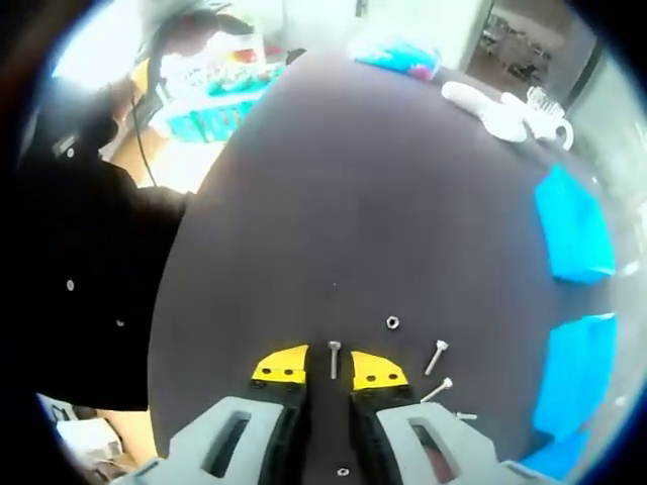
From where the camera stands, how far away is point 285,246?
0.478 feet

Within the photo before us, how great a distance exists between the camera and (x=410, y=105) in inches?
8.19

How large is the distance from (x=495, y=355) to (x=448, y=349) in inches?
1.98

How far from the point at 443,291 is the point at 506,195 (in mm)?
140

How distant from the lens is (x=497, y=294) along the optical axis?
135 mm

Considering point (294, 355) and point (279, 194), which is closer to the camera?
point (294, 355)

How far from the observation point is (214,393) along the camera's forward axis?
10.9 centimetres

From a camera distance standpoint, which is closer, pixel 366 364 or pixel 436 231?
pixel 366 364

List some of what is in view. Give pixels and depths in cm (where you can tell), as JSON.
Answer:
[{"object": "silver screw", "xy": [335, 359], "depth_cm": 12.0}, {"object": "dark table", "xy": [335, 201], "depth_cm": 15.8}, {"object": "small nut", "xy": [342, 470]}, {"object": "tissue pack", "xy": [401, 56]}, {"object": "green crate", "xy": [217, 111], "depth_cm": 89.2}]

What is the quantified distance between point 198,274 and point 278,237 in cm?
6.9

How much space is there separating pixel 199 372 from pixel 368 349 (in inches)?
4.83

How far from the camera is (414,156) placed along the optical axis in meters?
0.18

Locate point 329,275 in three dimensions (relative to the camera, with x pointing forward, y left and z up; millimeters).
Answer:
(140, 4, -17)

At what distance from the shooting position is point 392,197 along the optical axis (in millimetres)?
160

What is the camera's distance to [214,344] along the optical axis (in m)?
0.12

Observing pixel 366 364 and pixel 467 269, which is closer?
pixel 366 364

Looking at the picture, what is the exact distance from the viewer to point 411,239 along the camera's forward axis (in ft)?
0.49

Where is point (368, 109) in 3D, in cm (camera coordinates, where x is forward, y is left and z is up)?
(20.0, -3.7, 15.5)
